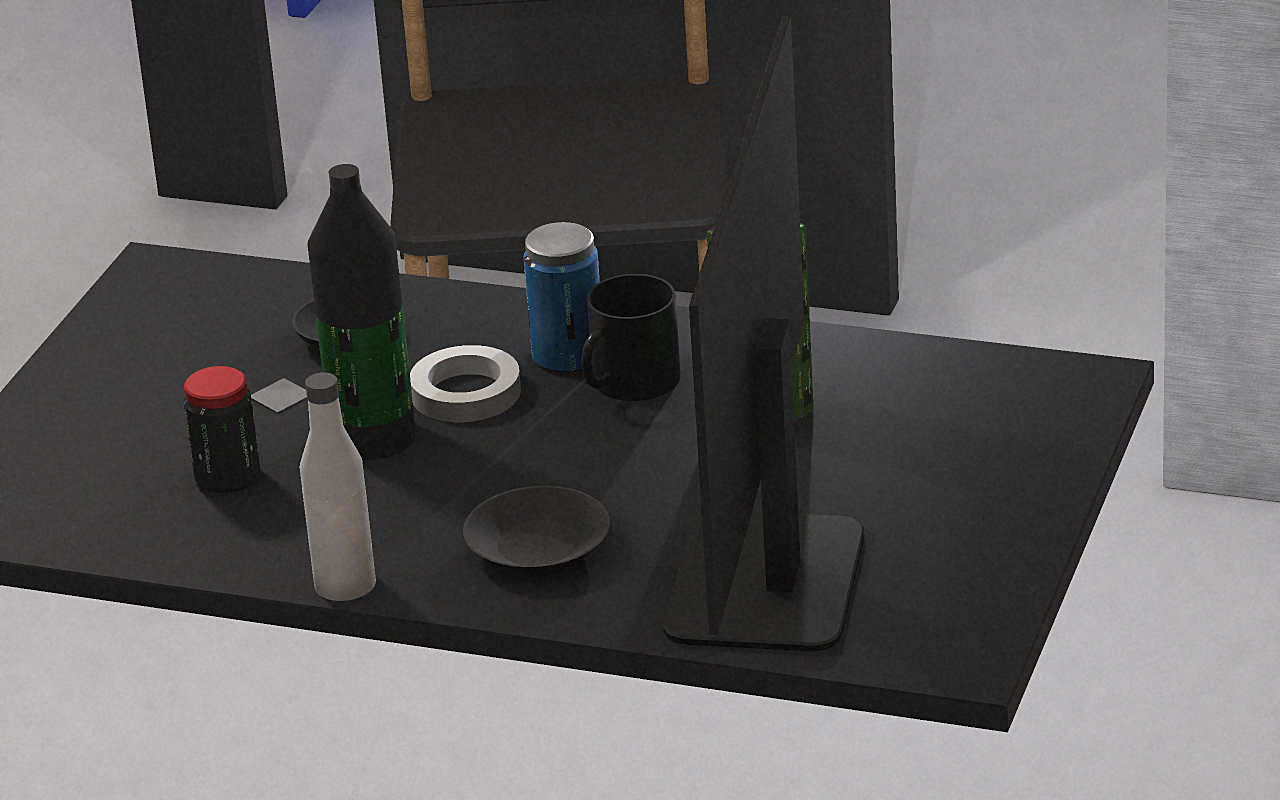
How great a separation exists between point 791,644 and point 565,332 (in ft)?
1.85

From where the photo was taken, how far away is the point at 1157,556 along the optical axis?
17.212 feet

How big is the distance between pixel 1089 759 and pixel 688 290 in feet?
4.17

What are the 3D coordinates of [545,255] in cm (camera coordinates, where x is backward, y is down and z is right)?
(-413.6, -14.9, -9.8)

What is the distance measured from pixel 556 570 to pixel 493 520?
0.10 m

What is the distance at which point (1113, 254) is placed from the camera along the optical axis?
592.7 centimetres

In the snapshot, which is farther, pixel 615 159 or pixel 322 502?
pixel 615 159

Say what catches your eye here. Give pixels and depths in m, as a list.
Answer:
- bottle [362, 318]: 3.999 m
- monitor [756, 414]: 3.726 m

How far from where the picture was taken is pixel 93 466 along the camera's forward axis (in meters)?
4.11

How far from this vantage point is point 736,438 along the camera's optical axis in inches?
142.27

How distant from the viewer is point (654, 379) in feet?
13.60

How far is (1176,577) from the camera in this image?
5202 millimetres

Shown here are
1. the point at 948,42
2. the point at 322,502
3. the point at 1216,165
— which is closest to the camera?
the point at 322,502

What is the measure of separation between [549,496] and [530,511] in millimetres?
24

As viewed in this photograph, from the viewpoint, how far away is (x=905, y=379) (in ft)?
13.64

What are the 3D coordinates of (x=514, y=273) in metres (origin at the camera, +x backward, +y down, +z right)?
(-5.985, -0.189, -0.187)

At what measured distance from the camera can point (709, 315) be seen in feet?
11.28

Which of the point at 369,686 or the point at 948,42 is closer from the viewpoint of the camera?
the point at 369,686
